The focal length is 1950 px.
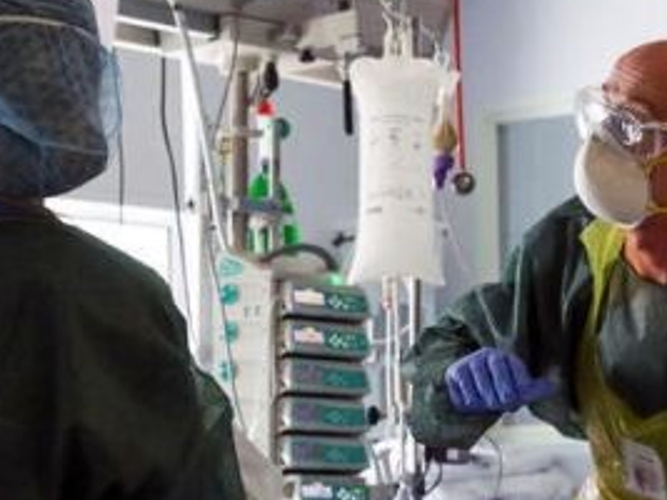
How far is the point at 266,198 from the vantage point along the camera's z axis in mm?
3510

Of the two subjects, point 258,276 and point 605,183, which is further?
point 258,276

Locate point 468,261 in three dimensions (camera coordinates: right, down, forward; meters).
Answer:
(0.53, 0.04, 7.73)

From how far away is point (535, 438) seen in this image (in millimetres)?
7314

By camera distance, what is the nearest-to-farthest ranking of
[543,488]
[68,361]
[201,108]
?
[68,361] < [201,108] < [543,488]

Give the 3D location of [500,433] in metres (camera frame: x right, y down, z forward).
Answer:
(0.63, 0.70, 7.40)

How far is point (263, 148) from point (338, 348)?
40 centimetres

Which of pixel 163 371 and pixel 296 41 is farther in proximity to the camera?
pixel 296 41

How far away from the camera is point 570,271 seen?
2852 millimetres

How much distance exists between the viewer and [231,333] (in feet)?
11.9

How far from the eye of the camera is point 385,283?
137 inches

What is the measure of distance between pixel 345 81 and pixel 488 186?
413 centimetres

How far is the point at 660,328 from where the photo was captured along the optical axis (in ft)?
8.84

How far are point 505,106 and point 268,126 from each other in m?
4.08

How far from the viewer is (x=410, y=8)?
3735 millimetres

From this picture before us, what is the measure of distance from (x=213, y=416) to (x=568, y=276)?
1110 millimetres

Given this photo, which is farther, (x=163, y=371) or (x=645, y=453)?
(x=645, y=453)

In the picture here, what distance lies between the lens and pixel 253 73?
354 centimetres

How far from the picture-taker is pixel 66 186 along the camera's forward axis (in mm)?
1871

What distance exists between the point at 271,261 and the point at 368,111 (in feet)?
1.12

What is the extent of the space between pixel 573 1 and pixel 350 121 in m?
3.85

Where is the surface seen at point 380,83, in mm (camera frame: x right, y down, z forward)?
(81, -286, 3363)

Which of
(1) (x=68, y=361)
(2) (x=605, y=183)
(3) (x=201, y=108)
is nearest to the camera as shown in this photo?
(1) (x=68, y=361)
